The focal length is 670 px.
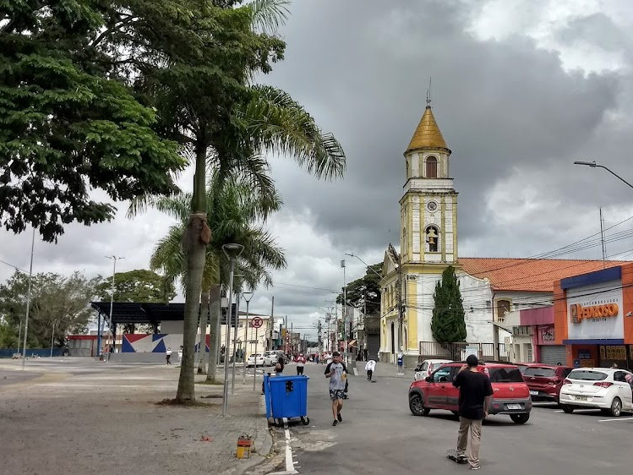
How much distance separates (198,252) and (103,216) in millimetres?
3360

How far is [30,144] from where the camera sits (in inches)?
418

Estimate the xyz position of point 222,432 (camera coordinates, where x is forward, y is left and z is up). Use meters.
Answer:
(13.18, 1.84, -3.82)

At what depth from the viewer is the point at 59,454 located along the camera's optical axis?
10.0 metres

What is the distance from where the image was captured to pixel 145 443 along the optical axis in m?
11.3

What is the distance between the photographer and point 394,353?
68.1m

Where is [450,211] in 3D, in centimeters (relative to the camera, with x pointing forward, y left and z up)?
(5971, -1201, 230)

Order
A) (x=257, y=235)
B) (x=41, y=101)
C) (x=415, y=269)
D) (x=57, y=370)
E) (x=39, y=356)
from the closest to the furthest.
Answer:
(x=41, y=101), (x=257, y=235), (x=57, y=370), (x=415, y=269), (x=39, y=356)

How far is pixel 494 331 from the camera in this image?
193ft

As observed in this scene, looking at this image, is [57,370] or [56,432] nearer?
[56,432]

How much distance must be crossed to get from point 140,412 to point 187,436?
4.43 m

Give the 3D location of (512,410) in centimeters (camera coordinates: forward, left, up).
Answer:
(1584, -465, -410)

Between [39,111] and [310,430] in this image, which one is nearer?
[39,111]

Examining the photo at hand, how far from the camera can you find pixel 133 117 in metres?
11.8

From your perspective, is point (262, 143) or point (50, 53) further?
point (262, 143)

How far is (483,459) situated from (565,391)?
10425 mm

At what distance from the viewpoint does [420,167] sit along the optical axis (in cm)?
6018

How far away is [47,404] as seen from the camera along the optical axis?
17714 millimetres

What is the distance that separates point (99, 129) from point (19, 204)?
421cm

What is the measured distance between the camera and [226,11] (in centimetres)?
1502

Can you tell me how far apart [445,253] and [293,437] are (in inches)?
1875

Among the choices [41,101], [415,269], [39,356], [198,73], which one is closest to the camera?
[41,101]

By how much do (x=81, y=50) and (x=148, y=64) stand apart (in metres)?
2.28
